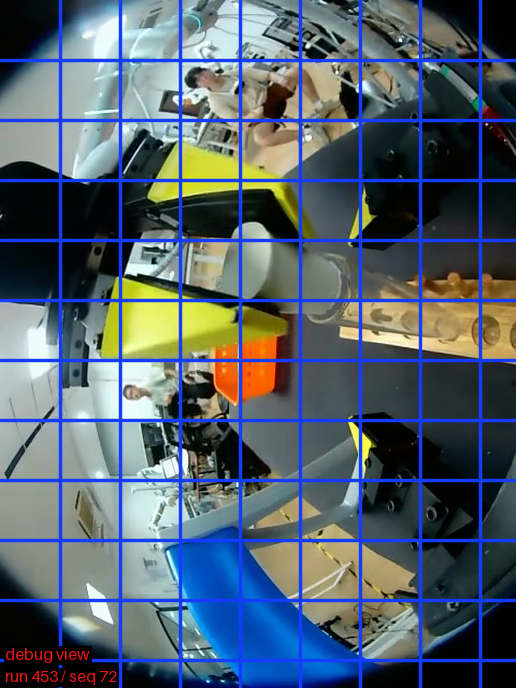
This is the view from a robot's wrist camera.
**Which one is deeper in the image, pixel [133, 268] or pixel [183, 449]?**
Pixel [133, 268]

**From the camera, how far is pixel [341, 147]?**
Around 0.29 m

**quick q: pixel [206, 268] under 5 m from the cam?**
Yes

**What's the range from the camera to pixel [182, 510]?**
Around 3.67 m

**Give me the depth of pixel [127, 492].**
Around 3.82 m

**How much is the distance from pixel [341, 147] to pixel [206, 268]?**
Around 3.88 m

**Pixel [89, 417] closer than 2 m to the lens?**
No

